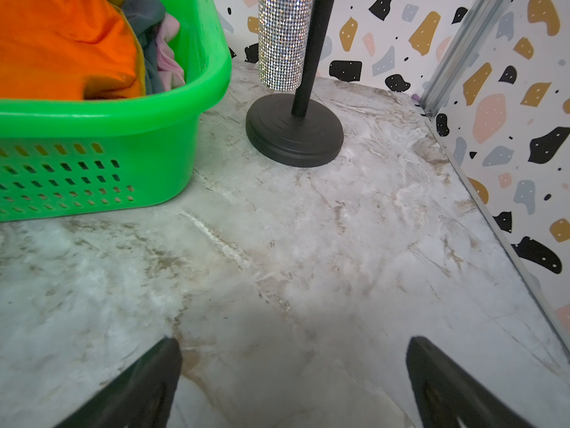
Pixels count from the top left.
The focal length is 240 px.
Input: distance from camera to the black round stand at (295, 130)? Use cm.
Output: 25.0 centimeters
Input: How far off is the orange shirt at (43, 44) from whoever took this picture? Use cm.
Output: 17.2 centimeters
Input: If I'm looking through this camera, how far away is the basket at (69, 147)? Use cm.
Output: 12.1 centimeters
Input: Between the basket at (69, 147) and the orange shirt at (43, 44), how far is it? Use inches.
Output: 4.4 inches
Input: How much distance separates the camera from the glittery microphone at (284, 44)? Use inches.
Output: 7.1 inches
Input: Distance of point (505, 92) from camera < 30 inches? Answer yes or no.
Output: yes
